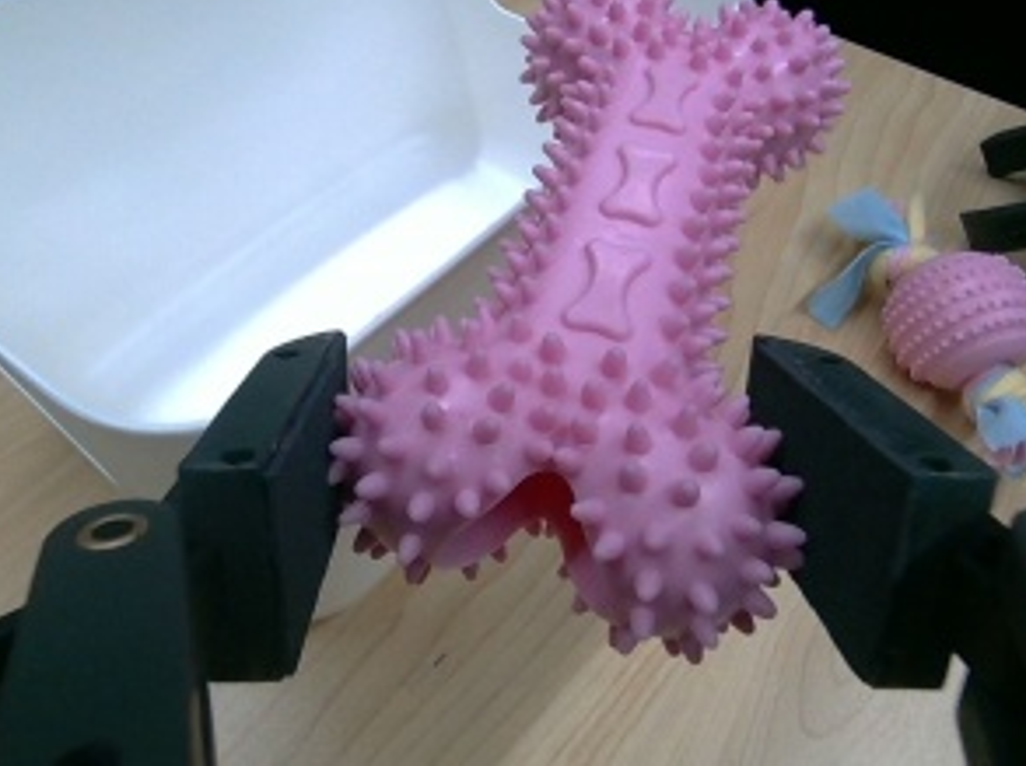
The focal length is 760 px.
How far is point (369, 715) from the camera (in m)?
0.248
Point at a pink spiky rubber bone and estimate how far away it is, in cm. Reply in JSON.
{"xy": [548, 421], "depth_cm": 8.2}
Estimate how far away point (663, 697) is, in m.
0.253
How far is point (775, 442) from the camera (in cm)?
8.7
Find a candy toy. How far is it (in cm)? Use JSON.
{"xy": [964, 309], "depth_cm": 29.1}
